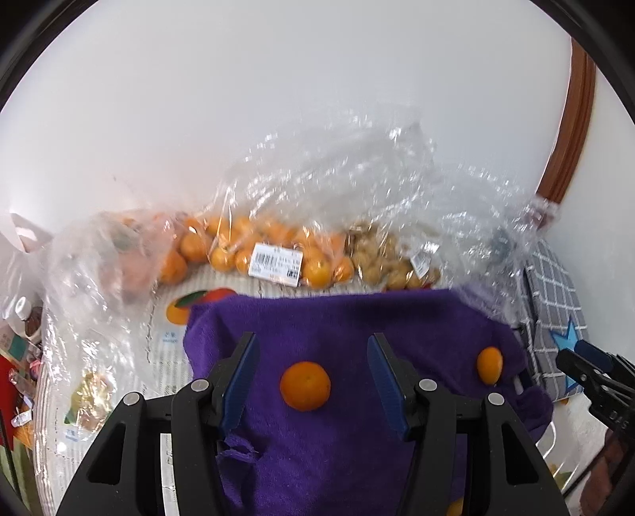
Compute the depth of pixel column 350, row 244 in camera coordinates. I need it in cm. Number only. 29.5
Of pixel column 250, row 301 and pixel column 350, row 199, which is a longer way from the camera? pixel column 350, row 199
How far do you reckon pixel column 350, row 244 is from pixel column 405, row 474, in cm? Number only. 25.7
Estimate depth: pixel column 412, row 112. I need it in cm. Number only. 27.0
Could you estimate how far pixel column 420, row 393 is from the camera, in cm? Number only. 7.1
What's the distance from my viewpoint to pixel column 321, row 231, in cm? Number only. 28.6
